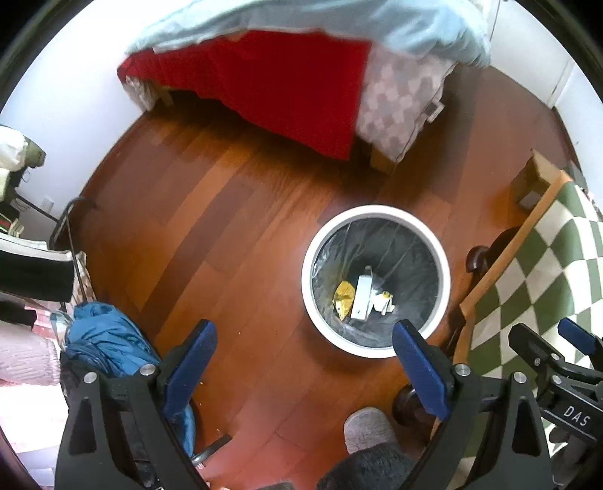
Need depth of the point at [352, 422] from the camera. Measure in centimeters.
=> 47.8 cm
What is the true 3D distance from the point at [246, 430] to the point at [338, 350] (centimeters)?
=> 37.7 cm
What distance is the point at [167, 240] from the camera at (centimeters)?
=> 74.8 cm
